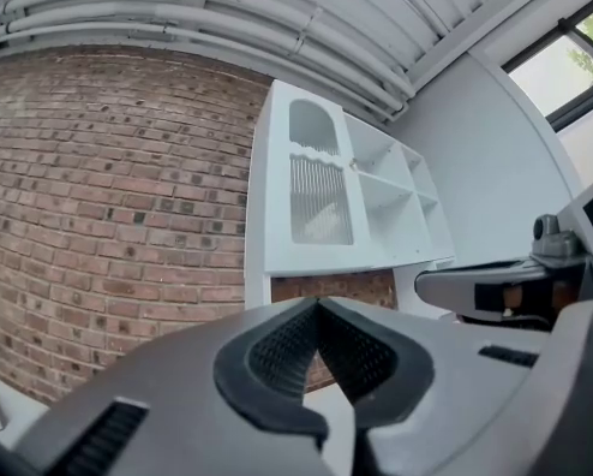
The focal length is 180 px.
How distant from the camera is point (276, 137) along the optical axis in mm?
445

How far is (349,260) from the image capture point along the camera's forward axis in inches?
17.82

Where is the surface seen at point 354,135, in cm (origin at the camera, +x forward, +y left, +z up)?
(77.5, -28.3, 50.7)

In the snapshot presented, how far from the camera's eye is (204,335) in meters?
0.072

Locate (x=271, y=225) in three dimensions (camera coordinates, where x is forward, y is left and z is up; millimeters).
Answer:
(384, 52, 26)

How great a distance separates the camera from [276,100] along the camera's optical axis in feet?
1.590

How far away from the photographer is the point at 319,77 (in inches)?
38.20

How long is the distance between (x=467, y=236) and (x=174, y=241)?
1.621m

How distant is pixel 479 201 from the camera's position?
33.32 inches

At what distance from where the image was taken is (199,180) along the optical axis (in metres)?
0.653

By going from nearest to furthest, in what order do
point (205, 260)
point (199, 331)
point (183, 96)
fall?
point (199, 331), point (205, 260), point (183, 96)

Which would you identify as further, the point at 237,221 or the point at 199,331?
the point at 237,221

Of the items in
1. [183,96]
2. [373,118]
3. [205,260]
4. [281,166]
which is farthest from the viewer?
[373,118]

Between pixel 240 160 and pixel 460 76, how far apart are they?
185.7cm

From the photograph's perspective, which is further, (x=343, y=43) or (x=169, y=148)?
(x=343, y=43)

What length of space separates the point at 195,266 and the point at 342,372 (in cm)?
61.7

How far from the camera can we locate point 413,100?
122.8 cm

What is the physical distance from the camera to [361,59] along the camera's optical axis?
2.617 feet

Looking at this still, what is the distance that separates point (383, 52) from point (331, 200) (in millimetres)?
1684

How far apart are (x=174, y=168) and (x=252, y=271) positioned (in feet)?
1.722

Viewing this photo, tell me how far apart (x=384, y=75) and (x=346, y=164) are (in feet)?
3.518

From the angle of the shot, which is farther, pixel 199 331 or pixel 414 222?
pixel 414 222

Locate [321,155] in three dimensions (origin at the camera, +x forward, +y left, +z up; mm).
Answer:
(500, -71, 245)
